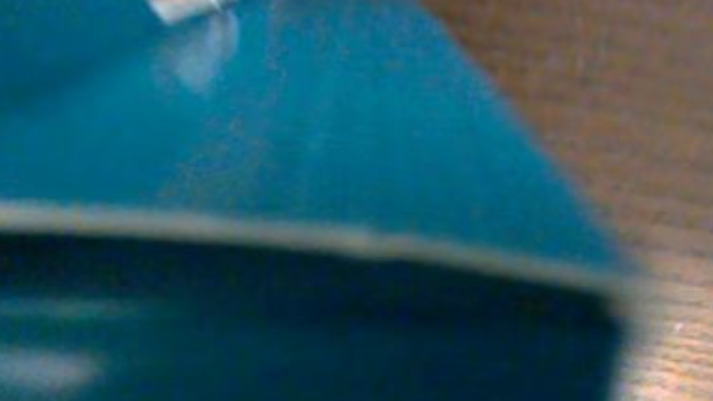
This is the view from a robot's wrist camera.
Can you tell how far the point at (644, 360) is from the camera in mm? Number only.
104
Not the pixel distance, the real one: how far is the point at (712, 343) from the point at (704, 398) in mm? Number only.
12
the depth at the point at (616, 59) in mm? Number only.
87
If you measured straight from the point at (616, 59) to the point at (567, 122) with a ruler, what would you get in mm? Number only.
11
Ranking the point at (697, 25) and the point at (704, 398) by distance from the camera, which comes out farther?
point at (704, 398)
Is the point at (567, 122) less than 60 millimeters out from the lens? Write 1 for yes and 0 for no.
0
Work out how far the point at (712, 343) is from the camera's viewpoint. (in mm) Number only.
102
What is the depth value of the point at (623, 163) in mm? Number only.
92
